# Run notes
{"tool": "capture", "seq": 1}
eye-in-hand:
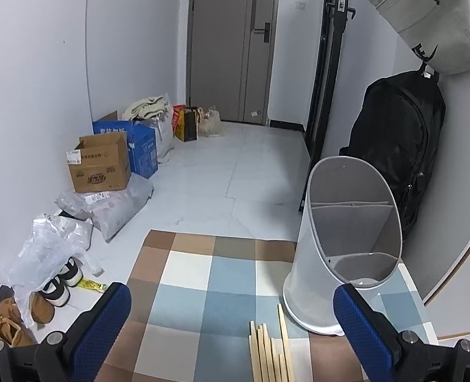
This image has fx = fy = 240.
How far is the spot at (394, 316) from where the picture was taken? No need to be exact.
10 inches
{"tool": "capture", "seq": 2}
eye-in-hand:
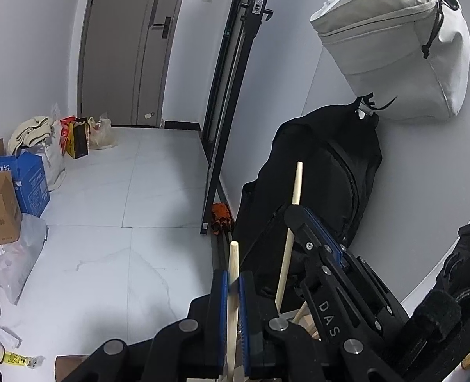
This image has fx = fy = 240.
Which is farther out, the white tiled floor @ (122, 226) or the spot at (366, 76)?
The white tiled floor @ (122, 226)
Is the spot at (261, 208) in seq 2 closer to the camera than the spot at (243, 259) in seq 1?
No
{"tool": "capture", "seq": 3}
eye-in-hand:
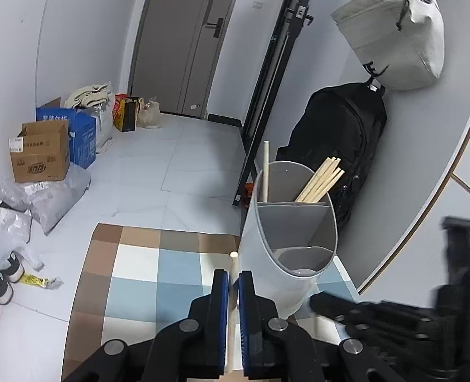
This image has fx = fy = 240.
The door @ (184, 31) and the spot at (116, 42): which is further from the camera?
The door @ (184, 31)
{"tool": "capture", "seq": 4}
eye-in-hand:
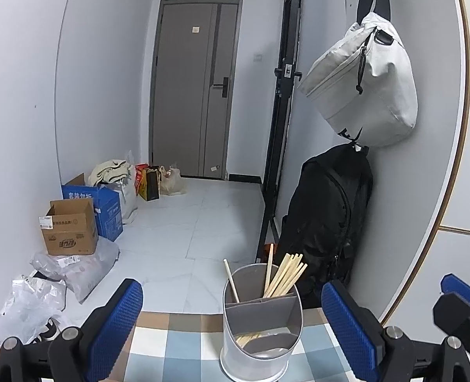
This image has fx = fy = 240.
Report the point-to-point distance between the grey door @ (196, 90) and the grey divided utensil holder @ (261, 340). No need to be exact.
95 inches
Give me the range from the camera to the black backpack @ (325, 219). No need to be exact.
19 inches
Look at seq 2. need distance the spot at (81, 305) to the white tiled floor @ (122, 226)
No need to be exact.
18 inches
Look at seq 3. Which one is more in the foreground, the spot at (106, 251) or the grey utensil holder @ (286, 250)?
The grey utensil holder @ (286, 250)
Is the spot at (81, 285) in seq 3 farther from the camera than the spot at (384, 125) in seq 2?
No
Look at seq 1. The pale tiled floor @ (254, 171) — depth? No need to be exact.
59 inches
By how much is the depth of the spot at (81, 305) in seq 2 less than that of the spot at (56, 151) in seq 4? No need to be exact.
15 inches
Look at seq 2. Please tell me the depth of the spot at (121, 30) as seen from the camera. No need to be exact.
63 inches
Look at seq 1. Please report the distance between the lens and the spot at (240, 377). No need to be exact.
7 inches
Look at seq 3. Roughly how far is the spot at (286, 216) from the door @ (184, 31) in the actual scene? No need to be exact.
93 inches
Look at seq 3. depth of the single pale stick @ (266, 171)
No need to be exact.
10 inches
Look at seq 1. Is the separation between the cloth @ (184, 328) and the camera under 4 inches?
No
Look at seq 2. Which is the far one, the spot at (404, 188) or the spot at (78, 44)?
The spot at (78, 44)
